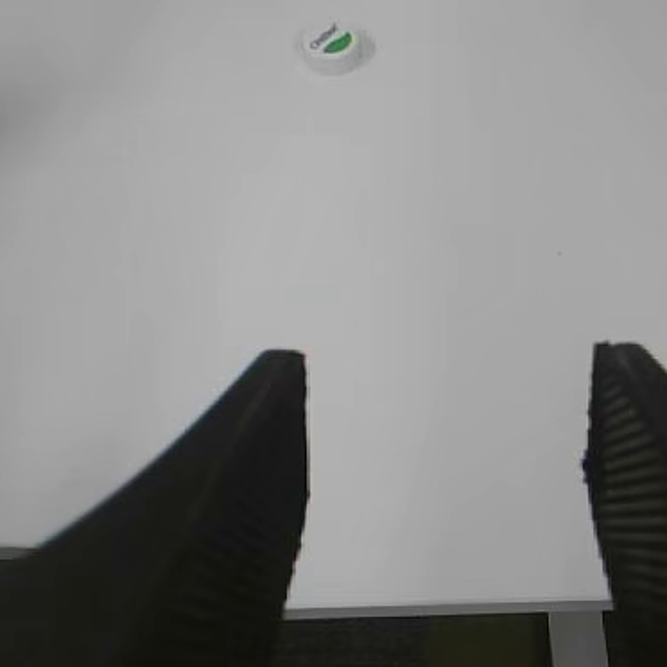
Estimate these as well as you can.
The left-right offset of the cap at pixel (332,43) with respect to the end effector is 5.7 centimetres left.
